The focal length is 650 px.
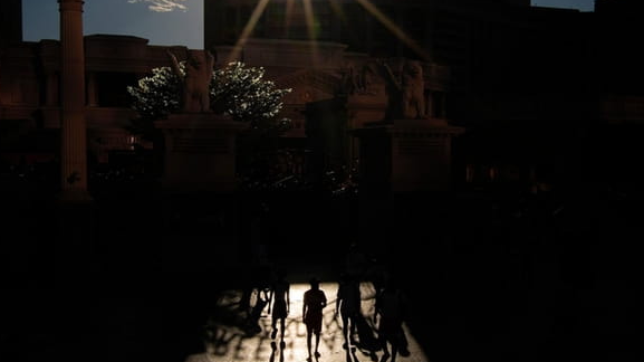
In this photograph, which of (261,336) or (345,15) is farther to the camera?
(345,15)

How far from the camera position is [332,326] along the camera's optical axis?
39.0ft

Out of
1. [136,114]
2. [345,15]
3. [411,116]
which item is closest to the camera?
[411,116]

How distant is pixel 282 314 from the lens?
10550 millimetres

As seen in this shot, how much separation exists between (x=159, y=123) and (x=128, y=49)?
36.5 meters

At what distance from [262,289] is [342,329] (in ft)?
7.35

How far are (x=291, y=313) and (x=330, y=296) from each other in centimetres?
162

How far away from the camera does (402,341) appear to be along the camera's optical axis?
9.56 meters

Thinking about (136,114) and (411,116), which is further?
(136,114)

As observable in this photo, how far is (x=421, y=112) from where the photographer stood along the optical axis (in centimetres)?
1902

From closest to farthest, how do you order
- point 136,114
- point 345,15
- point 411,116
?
point 411,116 < point 136,114 < point 345,15

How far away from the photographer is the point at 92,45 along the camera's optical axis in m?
49.2

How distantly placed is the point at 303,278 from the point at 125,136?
34980 millimetres

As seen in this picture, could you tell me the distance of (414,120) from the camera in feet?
61.3

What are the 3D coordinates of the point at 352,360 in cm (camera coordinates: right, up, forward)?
(46, -272, 989)

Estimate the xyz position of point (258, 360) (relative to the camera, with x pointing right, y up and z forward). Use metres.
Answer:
(-0.95, -2.69, 9.82)

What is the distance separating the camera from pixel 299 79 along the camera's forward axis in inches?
1895

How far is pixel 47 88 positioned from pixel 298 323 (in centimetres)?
4344

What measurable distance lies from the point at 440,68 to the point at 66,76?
38666mm

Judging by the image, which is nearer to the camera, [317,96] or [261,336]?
[261,336]

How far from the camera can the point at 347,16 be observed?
65.3 m

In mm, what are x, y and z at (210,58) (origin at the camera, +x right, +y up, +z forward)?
(-2941, 3232, 17398)

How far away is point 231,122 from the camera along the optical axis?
16.8m
